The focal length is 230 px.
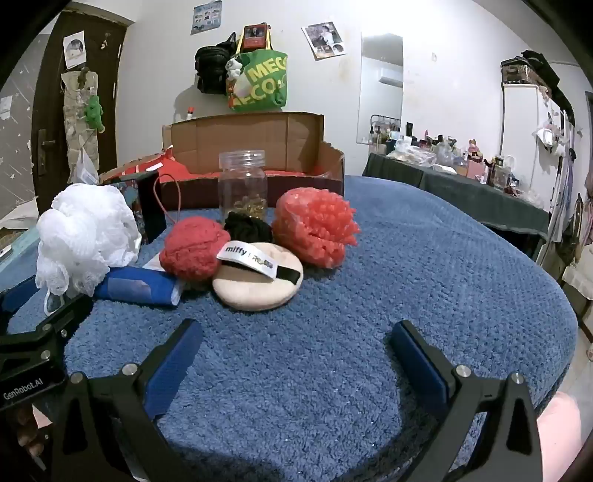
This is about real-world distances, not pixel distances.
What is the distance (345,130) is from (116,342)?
56.39 inches

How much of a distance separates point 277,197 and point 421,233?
166 millimetres

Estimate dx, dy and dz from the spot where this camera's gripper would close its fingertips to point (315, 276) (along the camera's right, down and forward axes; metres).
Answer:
(0.011, -0.024, 0.020)

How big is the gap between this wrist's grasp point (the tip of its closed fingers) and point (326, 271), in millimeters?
40

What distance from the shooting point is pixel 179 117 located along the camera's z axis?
1104 mm

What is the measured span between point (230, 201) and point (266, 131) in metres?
0.34

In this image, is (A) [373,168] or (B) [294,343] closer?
(B) [294,343]

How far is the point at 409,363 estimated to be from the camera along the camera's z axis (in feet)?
0.27

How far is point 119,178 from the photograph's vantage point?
16.3 centimetres

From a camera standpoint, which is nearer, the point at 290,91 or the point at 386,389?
the point at 386,389

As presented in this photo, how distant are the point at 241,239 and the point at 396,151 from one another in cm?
109.4

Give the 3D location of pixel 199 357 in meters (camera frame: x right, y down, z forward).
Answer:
(-0.044, 0.045, 0.089)

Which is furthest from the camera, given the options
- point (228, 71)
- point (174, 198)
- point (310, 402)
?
point (228, 71)

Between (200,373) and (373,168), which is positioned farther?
(373,168)

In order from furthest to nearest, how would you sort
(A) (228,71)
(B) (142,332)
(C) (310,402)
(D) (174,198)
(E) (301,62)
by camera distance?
(E) (301,62), (A) (228,71), (D) (174,198), (B) (142,332), (C) (310,402)

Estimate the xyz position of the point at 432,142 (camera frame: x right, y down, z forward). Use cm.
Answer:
(81.2, -68.6, 105.7)

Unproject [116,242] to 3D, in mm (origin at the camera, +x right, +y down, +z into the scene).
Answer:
(-119, -10, 115)

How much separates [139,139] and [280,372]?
1754 mm

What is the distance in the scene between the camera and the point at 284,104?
106.3 centimetres

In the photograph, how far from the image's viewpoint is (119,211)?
0.12 meters

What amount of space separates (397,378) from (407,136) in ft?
4.67

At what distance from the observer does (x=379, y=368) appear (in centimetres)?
8.8

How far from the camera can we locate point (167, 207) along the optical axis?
25.3cm

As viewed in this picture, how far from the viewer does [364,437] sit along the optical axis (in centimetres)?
6.0

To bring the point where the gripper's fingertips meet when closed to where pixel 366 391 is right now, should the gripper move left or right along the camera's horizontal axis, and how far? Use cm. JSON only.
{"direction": "right", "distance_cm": 2.7}

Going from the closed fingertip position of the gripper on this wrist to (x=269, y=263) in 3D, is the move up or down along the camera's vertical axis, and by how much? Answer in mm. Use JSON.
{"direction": "up", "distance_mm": 33}

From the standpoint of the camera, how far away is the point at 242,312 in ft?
0.38
